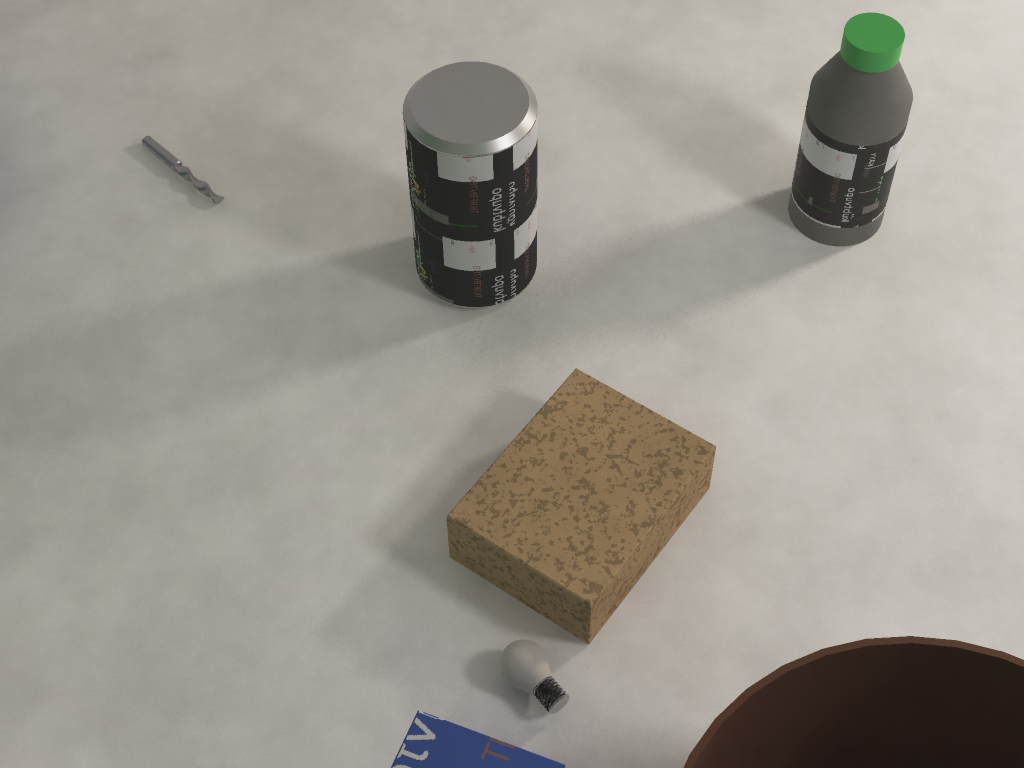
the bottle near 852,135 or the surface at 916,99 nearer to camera The bottle near 852,135
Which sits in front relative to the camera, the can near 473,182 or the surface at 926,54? The can near 473,182
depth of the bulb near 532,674 0.715 m
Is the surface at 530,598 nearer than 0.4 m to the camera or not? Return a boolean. False
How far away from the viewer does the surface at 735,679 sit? 0.733 m
